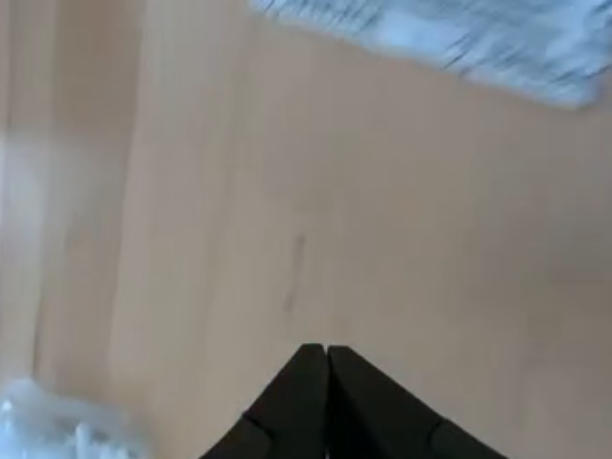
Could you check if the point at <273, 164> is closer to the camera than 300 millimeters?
yep

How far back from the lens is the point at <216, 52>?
Its depth is about 169 millimeters.

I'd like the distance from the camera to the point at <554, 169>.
122 millimeters, roughly.

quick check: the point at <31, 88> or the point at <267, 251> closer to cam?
Should be the point at <267, 251>.

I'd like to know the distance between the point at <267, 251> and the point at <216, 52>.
About 59 millimeters apart.

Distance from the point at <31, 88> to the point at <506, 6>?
Around 179 millimeters.

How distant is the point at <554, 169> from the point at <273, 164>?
~72 millimeters

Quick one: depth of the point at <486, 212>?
Maybe 130 millimeters.

